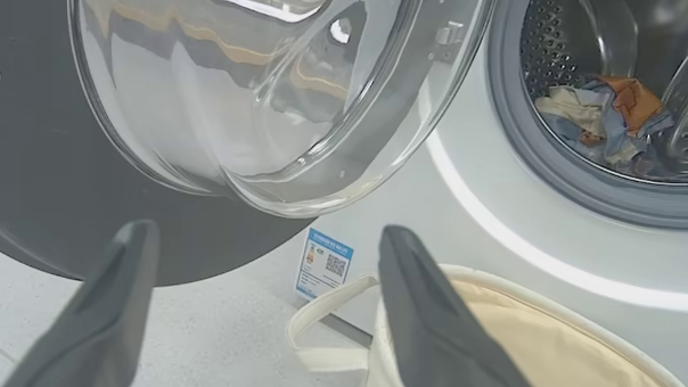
**Question:** What distance is there between the spot at <420, 179> and the spot at <277, 285>, in centimetres? Answer in a sentence.
**Answer:** Between the spot at <420, 179> and the spot at <277, 285>, the distance is 33.6cm.

**Question:** Straight-line distance, the spot at <64, 223> to the spot at <263, 301>, in centimetres? Answer in a sentence.
**Answer:** The segment joining the spot at <64, 223> and the spot at <263, 301> has a length of 54.3cm.

**Question:** Estimate the distance between the camera and the spot at <115, 128>. (in centimetres) Answer in a sentence.
**Answer:** Measured from the camera, the spot at <115, 128> is 31.6cm away.

**Question:** distance from the spot at <378, 206> to the spot at <47, 71>, in centimetres? Answer in a sentence.
**Answer:** Taking depth into account, the spot at <378, 206> and the spot at <47, 71> are 47.6cm apart.

**Question:** From where the camera is, is the spot at <277, 285> the more distant one compared to the spot at <64, 223>?
**Answer:** Yes.

